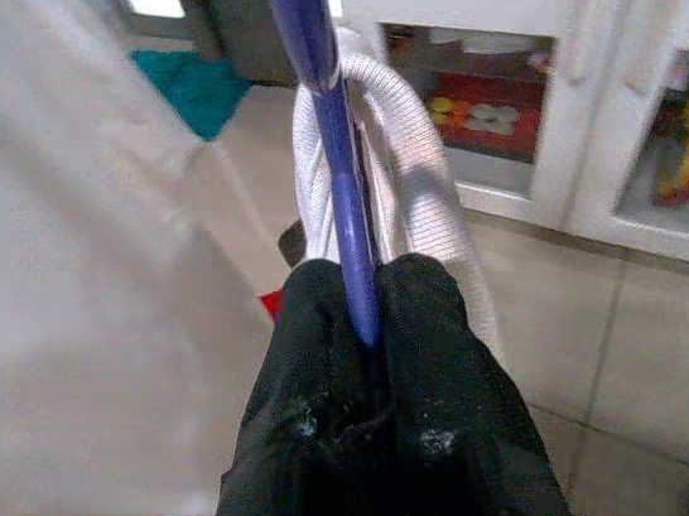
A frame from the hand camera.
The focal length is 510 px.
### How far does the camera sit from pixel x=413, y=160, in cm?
Approximately 11.8 cm

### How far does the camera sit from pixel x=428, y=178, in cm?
Approximately 11.9 cm

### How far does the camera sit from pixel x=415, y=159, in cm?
Approximately 11.8 cm

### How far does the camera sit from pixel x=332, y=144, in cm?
Approximately 7.5 cm

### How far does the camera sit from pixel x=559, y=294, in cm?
Approximately 88.0 cm

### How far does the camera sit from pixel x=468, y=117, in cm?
Approximately 99.9 cm

